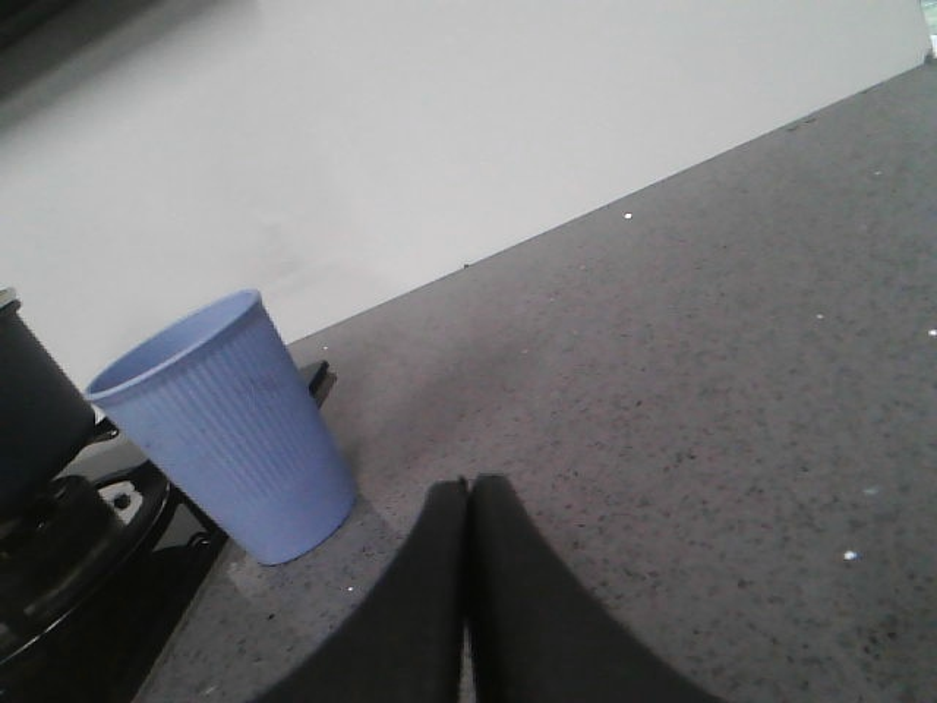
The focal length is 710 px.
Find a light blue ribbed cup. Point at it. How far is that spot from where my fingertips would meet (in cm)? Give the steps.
Where the fingertips would meet: at (478, 531), depth: about 11.7 cm
Light blue ribbed cup: at (210, 396), depth: about 28.0 cm
Ahead = object depth - fingertip depth = 28.0 - 11.7 = 16.3 cm
Right of the fingertips: about -10.3 cm
Down from the fingertips: about -0.9 cm
Straight-line distance = sqrt(ahead^2 + right^2 + down^2) = sqrt(16.3^2 + (-10.3)^2 + (-0.9)^2) = 19.3 cm
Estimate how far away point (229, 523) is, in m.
0.311
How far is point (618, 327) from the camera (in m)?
0.367
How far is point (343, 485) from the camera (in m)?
0.332
